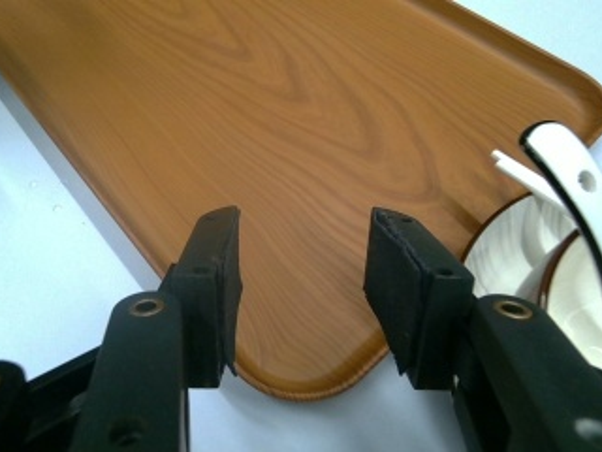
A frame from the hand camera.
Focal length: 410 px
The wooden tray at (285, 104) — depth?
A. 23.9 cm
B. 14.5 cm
A.
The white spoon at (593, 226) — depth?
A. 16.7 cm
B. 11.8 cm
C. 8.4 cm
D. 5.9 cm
B.
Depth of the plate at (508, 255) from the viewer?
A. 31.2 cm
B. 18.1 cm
B.
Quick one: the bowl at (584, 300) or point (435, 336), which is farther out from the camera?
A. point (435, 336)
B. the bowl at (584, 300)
B.
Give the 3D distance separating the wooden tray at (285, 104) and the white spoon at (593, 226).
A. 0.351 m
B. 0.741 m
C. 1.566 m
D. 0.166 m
D.
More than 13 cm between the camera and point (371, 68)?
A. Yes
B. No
A.
